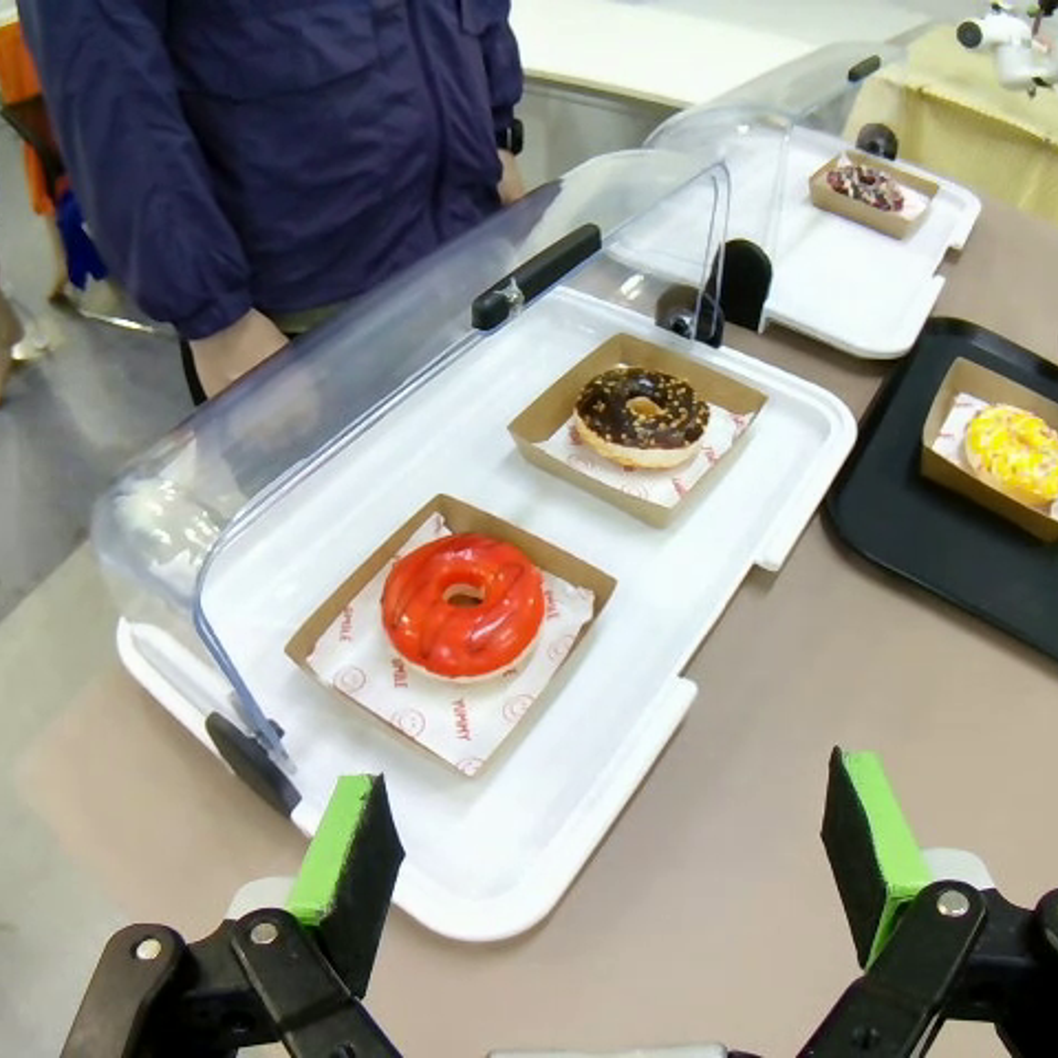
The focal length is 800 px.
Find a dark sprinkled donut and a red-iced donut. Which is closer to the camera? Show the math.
Dark sprinkled donut: at (616, 395), depth: about 55.2 cm
Red-iced donut: at (463, 600), depth: about 44.7 cm
Compare the depths: 44.7 < 55.2
Answer: red-iced donut
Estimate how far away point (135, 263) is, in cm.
54.6
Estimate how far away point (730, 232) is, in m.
0.61
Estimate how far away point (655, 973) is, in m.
0.34
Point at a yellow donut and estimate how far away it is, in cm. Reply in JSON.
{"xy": [1017, 452], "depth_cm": 51.7}
